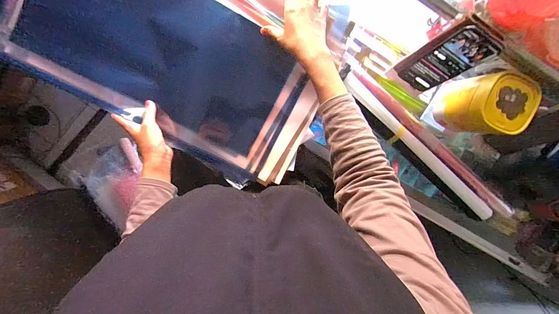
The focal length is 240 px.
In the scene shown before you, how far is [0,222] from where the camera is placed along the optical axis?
663 mm

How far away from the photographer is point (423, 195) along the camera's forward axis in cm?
69.4

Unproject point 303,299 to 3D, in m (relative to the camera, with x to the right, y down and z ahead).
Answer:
(0.019, 0.115, 0.194)

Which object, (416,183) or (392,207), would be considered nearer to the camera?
(392,207)

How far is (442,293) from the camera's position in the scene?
8.34 inches

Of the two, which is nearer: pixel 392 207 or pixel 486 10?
pixel 392 207

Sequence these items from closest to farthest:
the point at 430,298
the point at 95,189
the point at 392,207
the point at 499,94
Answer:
the point at 430,298
the point at 392,207
the point at 499,94
the point at 95,189

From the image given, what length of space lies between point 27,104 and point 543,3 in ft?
6.429

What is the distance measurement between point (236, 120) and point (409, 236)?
37.2cm

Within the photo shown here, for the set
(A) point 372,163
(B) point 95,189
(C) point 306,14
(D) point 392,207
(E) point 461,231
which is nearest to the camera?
(D) point 392,207

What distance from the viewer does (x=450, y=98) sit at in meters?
0.525

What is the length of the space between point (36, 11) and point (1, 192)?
1.153 meters

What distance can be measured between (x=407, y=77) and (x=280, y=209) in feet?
1.334

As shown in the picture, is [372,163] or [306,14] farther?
[306,14]

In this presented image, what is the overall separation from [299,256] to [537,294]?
3.000 ft

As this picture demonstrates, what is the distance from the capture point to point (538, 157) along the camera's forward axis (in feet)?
1.826

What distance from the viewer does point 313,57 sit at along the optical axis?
0.381m

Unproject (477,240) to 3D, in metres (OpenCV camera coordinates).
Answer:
(0.519, 0.219, 0.633)

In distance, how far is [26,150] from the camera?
124.0 cm

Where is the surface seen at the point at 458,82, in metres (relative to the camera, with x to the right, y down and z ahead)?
(0.413, -0.172, 0.558)

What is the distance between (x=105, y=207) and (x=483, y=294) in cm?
138.1

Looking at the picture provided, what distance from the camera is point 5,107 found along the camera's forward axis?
1.189 metres

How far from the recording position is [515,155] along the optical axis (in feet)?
2.003
